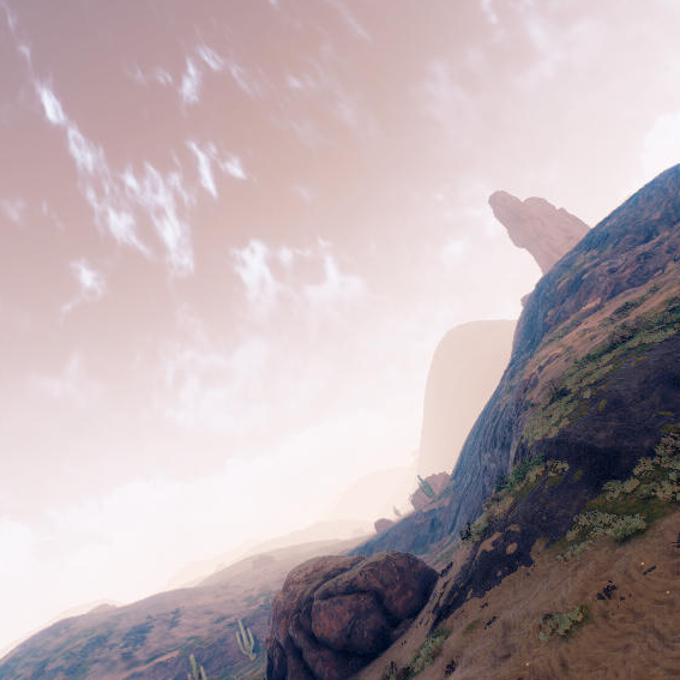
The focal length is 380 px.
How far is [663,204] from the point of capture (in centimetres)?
4451

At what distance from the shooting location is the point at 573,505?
13915 mm

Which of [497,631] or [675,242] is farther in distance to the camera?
[675,242]

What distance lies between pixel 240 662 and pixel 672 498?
182ft

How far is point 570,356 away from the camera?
27478 millimetres

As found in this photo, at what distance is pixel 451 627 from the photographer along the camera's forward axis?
13520 mm

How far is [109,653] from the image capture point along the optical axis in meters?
56.4

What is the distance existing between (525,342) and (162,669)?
66.6 meters

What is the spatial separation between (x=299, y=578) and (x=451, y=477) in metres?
47.6

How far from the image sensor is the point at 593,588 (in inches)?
376

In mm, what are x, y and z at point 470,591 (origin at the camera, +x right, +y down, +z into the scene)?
(4671, 9050, 14178)

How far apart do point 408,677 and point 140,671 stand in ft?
186

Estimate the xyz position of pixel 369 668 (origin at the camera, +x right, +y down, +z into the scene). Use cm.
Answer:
(119, 1345, 1609)

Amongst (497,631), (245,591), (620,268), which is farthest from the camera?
(245,591)

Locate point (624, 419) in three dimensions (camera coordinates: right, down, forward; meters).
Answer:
(10.86, 3.02, 15.14)

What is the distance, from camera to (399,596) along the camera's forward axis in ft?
58.2

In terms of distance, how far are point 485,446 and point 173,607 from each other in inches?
2458

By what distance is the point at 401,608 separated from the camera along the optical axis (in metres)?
17.4

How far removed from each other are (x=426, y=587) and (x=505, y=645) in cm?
880

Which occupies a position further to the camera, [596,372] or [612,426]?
[596,372]

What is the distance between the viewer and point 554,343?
3616 centimetres

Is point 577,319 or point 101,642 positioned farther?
point 101,642

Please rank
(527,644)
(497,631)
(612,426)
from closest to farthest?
1. (527,644)
2. (497,631)
3. (612,426)
